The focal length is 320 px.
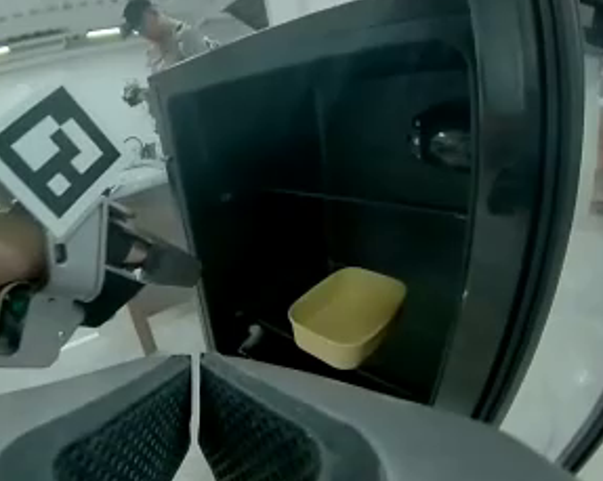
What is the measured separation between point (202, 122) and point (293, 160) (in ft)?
0.625

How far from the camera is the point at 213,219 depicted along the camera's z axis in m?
0.427

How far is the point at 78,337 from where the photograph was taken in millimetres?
1366

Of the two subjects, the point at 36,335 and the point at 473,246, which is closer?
the point at 36,335

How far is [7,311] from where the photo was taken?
12.5 cm

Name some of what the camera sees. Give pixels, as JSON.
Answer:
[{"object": "glass door", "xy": [549, 169]}, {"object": "container", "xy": [347, 316]}]

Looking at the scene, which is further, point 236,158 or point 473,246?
point 236,158

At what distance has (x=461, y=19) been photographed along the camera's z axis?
0.150m

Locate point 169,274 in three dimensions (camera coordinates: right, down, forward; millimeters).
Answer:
(-91, 26, 211)

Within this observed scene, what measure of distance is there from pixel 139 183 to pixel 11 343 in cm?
115.6

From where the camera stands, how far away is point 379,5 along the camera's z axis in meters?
0.169

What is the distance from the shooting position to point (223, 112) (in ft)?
1.295

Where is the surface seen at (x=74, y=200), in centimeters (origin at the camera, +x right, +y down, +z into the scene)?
(-10.8, -1.8, 12.6)

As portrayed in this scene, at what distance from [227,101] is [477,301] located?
361 mm

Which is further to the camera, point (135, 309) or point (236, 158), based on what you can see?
point (135, 309)

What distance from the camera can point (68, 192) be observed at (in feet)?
0.405

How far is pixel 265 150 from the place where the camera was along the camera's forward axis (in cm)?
47.4

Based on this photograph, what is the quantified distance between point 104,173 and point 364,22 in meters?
0.182
